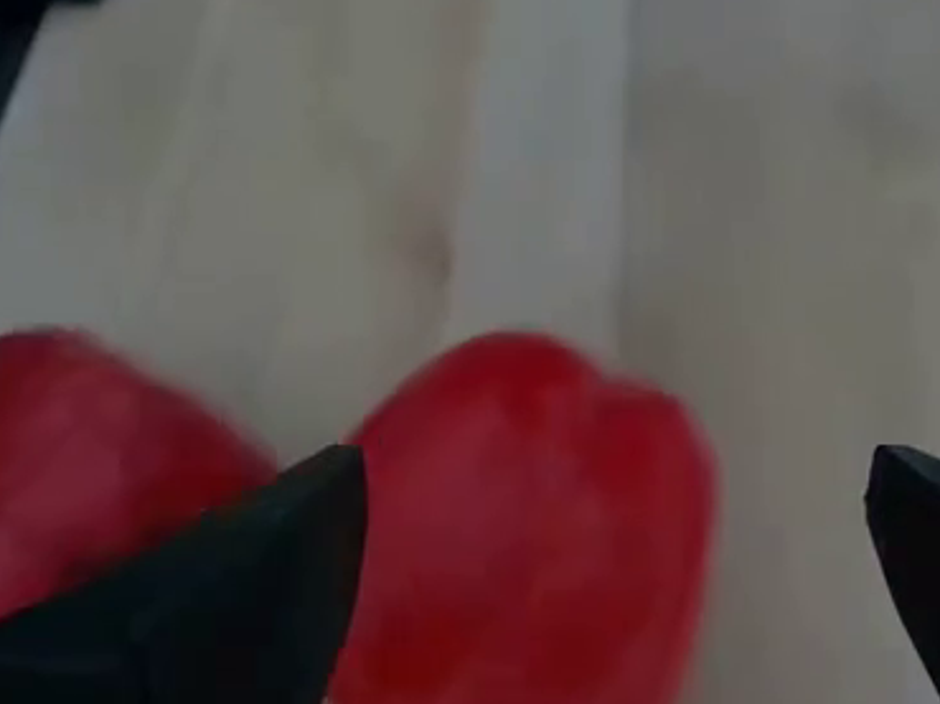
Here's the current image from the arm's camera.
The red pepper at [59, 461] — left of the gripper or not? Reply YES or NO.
YES

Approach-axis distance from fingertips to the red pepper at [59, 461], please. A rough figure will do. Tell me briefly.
Around 3 centimeters forward.

